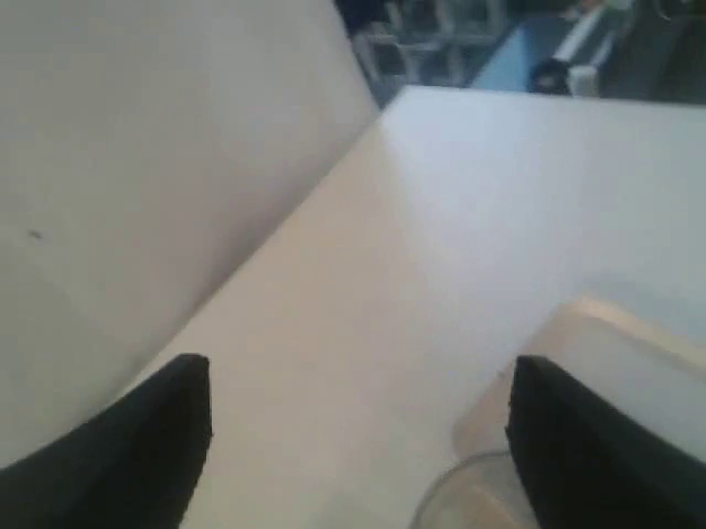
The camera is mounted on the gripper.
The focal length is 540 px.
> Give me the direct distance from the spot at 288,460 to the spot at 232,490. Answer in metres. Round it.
approx 0.05 m
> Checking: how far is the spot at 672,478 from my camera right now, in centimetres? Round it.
The depth is 7 cm.
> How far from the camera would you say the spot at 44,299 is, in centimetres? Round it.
The depth is 47 cm.
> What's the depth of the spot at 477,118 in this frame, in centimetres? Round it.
Around 70 cm.
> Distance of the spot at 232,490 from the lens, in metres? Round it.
Estimated at 0.45 m.
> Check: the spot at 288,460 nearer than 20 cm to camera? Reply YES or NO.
NO
